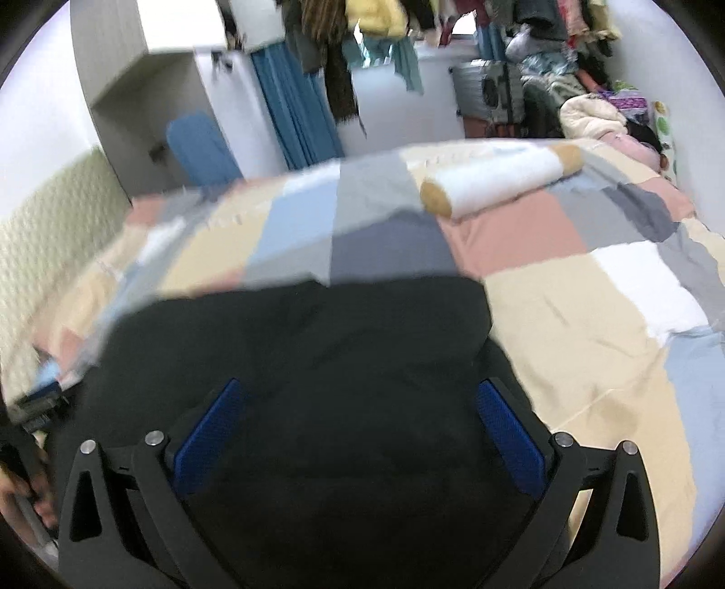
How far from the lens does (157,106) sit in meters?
0.938

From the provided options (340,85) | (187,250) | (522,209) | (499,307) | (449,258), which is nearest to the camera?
(499,307)

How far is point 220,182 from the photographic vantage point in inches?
41.77

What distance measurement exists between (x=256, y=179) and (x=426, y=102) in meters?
1.641

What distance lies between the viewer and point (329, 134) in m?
1.838

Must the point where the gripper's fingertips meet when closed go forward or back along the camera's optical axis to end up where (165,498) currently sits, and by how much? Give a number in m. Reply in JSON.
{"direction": "back", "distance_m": 0.089}

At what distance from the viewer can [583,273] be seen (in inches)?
10.48

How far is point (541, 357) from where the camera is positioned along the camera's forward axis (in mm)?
214

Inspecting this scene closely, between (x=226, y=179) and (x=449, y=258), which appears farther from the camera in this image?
(x=226, y=179)

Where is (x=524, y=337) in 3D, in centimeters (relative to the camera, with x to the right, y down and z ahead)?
(16.0, 3.7, 23.5)

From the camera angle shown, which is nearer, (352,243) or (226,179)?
(352,243)

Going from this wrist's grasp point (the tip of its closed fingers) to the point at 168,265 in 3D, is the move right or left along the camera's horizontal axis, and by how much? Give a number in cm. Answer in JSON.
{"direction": "left", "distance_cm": 46.6}

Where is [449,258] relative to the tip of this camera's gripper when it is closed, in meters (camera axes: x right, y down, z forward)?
(0.113, -0.087, 0.204)

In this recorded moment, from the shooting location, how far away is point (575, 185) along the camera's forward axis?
404mm

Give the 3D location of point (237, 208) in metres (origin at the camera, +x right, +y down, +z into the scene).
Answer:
(-0.336, -0.253, 0.696)

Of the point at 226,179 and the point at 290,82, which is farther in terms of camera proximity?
the point at 290,82

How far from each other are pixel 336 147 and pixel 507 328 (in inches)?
82.31

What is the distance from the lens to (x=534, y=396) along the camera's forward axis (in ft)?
0.617

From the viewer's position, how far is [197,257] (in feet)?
1.806

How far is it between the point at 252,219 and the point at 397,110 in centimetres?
180.2

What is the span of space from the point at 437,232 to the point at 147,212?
3.306 feet

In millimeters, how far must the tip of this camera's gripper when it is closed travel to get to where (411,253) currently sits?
262

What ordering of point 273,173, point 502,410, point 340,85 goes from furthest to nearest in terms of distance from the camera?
point 273,173 > point 340,85 > point 502,410

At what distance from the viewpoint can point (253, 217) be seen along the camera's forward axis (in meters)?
0.617

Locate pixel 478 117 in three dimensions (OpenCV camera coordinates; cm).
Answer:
(79.0, -120.3, 143.3)

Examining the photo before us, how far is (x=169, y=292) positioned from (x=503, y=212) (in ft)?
2.099

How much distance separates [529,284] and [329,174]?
578 mm
